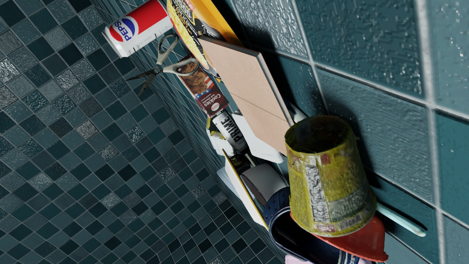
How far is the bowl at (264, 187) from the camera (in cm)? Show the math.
Edges: (243, 172), (267, 201)
True size: about 9.1 cm
Size in the image = sqrt((267 - 243)^2 + (201 - 172)^2) = 38 px
Focal length: about 340 px
Depth = focal length * true size / size in the image = 340 * 9.1 / 38 = 81.4 cm
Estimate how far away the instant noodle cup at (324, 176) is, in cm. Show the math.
Edges: (330, 115), (330, 237)
True size: about 13.6 cm
Size in the image = 237 - 115 = 122 px
Depth = focal length * true size / size in the image = 340 * 13.6 / 122 = 37.9 cm
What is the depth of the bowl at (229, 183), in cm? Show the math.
Edges: (220, 168), (253, 199)
True size: about 14.3 cm
Size in the image = sqrt((253 - 220)^2 + (199 - 168)^2) = 45 px
Depth = focal length * true size / size in the image = 340 * 14.3 / 45 = 108.0 cm
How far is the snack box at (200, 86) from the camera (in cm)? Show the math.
Edges: (184, 65), (220, 111)
True size: about 13.2 cm
Size in the image = sqrt((220 - 184)^2 + (111 - 65)^2) = 58 px
Depth = focal length * true size / size in the image = 340 * 13.2 / 58 = 77.4 cm
